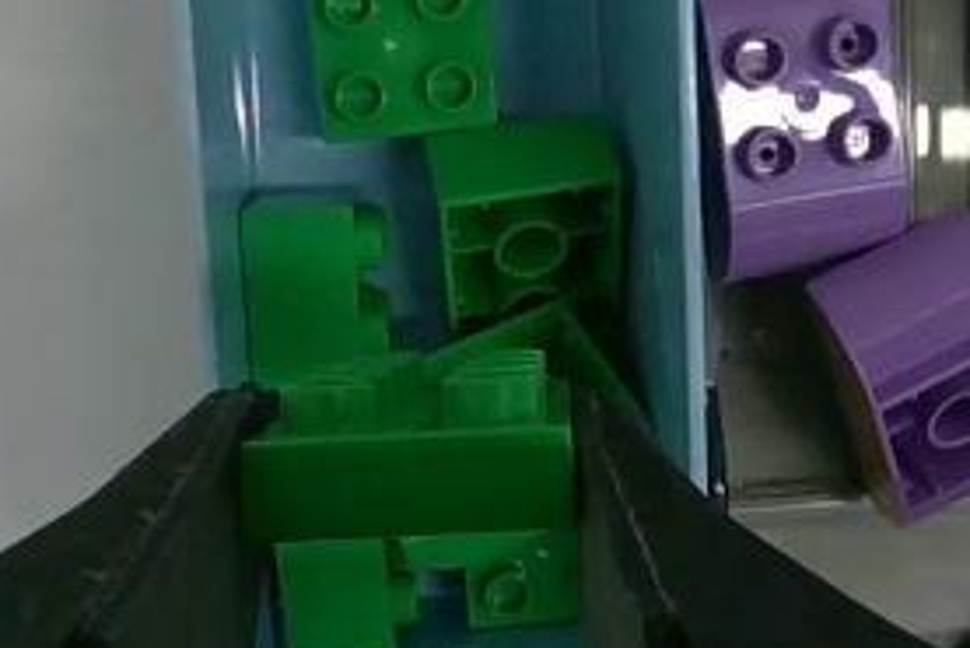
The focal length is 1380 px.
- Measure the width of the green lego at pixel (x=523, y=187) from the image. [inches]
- approx. 1.2in
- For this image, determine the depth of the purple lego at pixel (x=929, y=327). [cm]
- approx. 23.4cm
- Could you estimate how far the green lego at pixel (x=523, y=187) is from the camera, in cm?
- approx. 23.3cm
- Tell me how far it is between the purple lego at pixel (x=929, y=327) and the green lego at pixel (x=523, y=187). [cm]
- approx. 7.3cm
